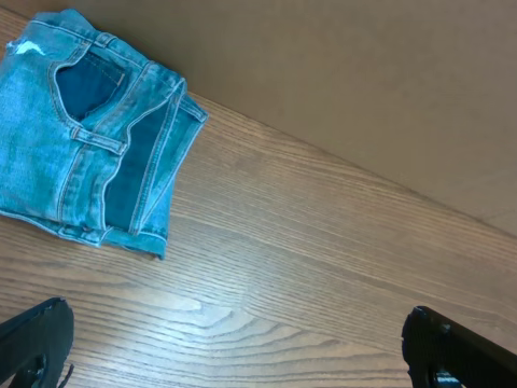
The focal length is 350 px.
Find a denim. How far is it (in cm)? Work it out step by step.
Position in the image: (84, 122)
Edges: (47, 230), (114, 37)
Span in the image = √((114 − 47)² + (230 − 37)²) = 204 px
True span ≈ 19.9 cm
Distance = focal length × true span / span in the image = 350 × 19.9 / 204 = 34.1 cm
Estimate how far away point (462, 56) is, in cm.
30.4
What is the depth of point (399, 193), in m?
0.558
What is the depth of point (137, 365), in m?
0.347
